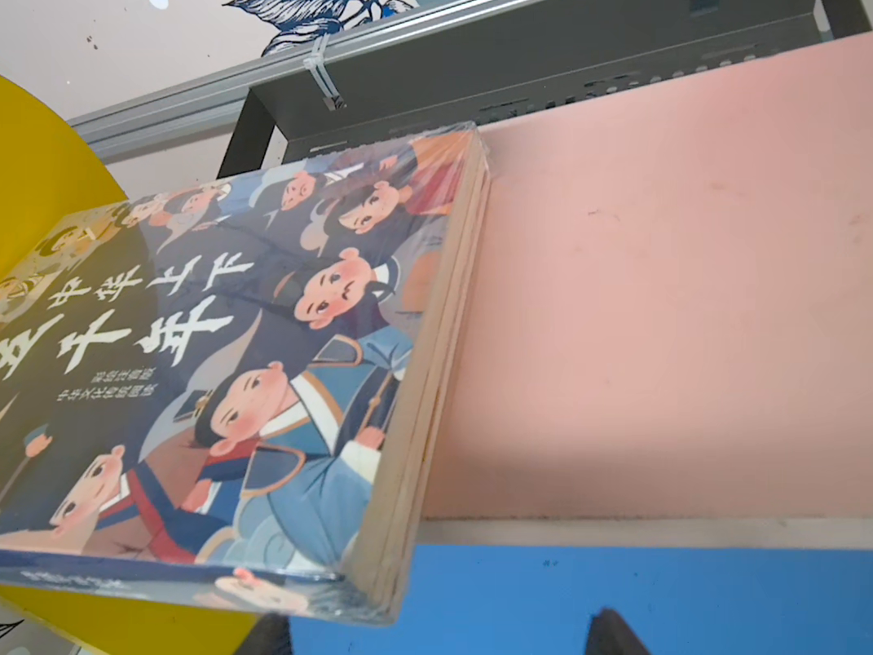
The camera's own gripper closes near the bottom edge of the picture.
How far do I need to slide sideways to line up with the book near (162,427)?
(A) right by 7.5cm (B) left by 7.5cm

B

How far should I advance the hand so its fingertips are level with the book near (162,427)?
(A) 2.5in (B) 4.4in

A

